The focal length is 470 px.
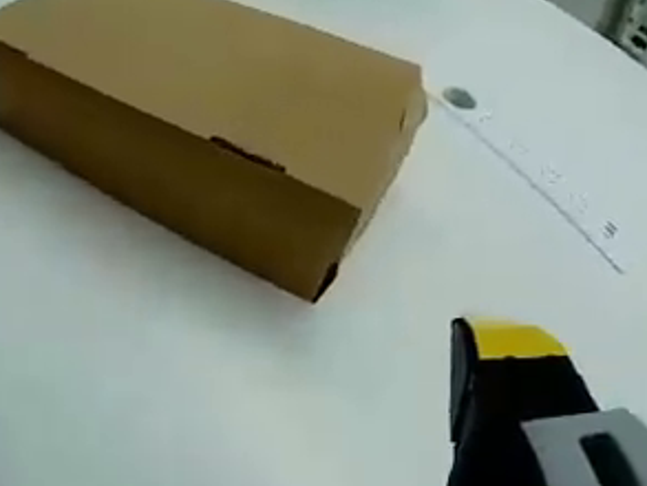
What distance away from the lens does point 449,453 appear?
0.239 m

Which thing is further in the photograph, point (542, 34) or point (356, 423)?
point (542, 34)

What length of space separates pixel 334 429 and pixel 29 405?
0.156 m

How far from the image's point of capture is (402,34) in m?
0.539

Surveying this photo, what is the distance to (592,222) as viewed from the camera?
1.277 ft

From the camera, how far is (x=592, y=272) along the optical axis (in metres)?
0.349

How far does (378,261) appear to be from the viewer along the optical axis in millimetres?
312

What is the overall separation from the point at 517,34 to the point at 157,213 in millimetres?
621

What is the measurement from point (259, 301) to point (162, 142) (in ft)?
0.356

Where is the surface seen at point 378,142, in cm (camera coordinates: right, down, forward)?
(2.9, -5.1, 23.8)

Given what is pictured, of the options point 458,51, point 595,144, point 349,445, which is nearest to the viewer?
point 349,445

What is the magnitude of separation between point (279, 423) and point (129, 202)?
16.8 centimetres

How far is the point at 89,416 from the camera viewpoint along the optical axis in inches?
8.07

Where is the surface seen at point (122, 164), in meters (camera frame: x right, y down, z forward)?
(-0.119, -0.044, 0.256)

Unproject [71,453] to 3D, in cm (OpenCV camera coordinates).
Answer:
(-11.2, 11.3, 19.0)

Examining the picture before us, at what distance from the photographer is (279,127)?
229 millimetres

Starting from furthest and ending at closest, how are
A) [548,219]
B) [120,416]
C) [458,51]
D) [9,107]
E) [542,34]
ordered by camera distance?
[542,34] → [458,51] → [548,219] → [9,107] → [120,416]

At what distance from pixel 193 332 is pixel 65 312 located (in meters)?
0.073

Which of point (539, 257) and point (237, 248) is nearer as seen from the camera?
point (237, 248)

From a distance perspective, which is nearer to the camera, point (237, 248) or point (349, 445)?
point (349, 445)

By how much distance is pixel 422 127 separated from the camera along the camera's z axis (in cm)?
41.9

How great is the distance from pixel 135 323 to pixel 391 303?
0.503ft

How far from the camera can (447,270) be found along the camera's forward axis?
0.320 m
